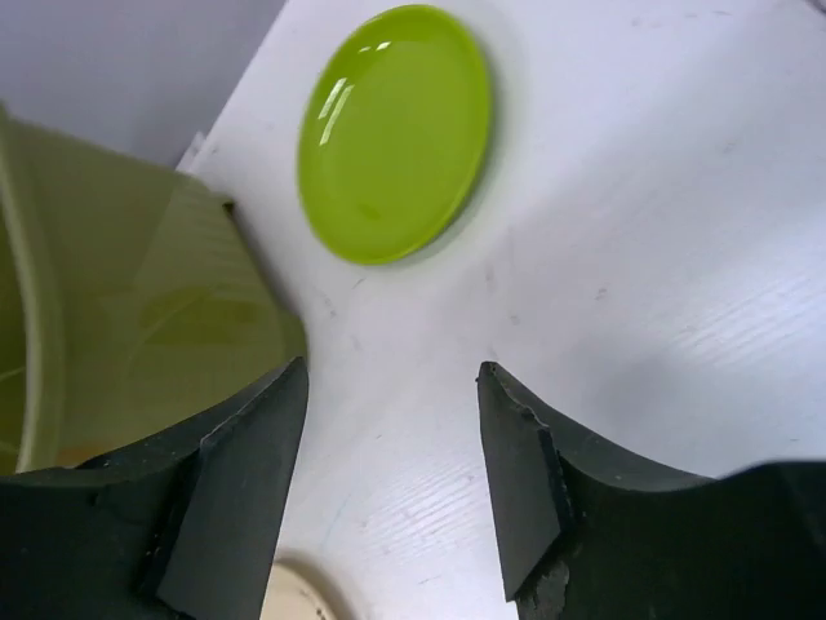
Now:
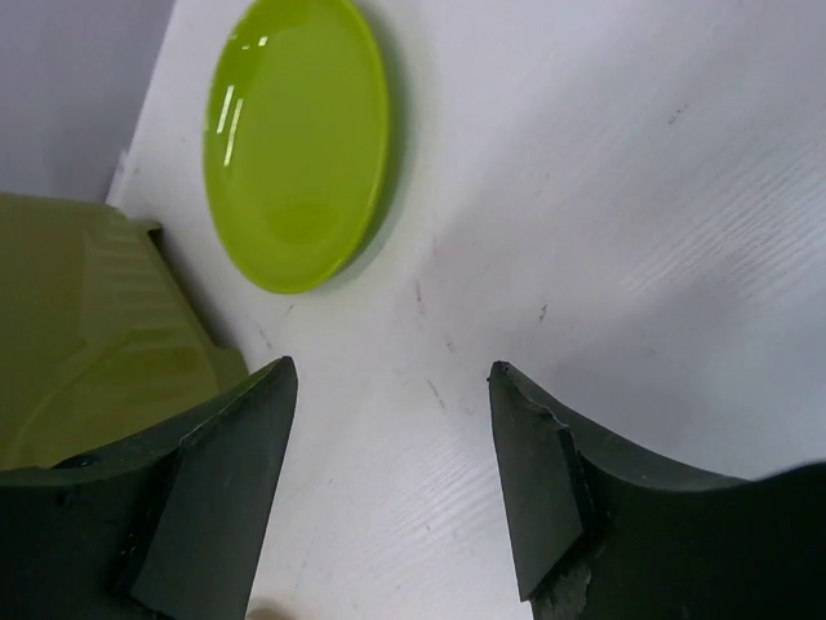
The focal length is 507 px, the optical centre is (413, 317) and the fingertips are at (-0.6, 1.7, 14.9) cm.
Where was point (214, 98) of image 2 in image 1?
[321, 87]
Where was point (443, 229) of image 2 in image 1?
[520, 221]
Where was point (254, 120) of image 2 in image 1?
[357, 112]
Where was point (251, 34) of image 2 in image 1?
[372, 38]
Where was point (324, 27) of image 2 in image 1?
[444, 43]
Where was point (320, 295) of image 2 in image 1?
[394, 269]
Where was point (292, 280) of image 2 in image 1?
[368, 254]
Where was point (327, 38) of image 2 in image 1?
[445, 51]
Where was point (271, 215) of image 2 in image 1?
[358, 195]
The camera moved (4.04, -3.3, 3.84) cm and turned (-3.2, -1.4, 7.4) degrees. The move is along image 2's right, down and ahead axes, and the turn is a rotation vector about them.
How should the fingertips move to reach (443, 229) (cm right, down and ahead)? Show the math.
In image 1: (520, 221)
Lens distortion: small
Without the rotation = (520, 221) rotated by (3.2, 1.4, -7.4) degrees = (519, 177)
Shift in x = 519 - 443 = 76 px
Pixels from centre = 519 - 413 = 106 px
Depth = (focal length * move right - pixels from centre * move ahead) / shift = (507 * 4.04 - 106 * 3.84) / 76 = (2048.28 - 407.04) / 76 = 1641.24 / 76 = 21.6 cm
Right of the camera = (x - centre x) * depth / focal length = (443 - 413) * 21.6 / 507 = 1.3 cm
Down from the camera = (y - centre y) * depth / focal length = (229 - 317) * 21.6 / 507 = -3.7 cm
From the fingertips = (right, down, depth) - fingertips = (1.3, -3.7, 21.6) - (-0.6, 1.7, 14.9) = (1.9, -5.4, 6.7) cm
Is that point where the fingertips would close? no
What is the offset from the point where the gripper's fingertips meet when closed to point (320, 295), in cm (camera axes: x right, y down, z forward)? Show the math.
In image 1: (394, 269)
Lens distortion: small
Without the rotation = (394, 269) rotated by (3.2, 1.4, -7.4) degrees = (398, 242)
Shift in x = 398 - 320 = 78 px
Pixels from centre = 398 - 413 = -15 px
Depth = (focal length * move right - pixels from centre * move ahead) / shift = (507 * 4.04 - (-15) * 3.84) / 78 = (2048.28 - (-57.6)) / 78 = 2105.88 / 78 = 27.0 cm
Right of the camera = (x - centre x) * depth / focal length = (320 - 413) * 27.0 / 507 = -5.0 cm
Down from the camera = (y - centre y) * depth / focal length = (295 - 317) * 27.0 / 507 = -1.2 cm
From the fingertips = (right, down, depth) - fingertips = (-5.0, -1.2, 27.0) - (-0.6, 1.7, 14.9) = (-4.4, -2.9, 12.1) cm
Is that point where the fingertips would close? no
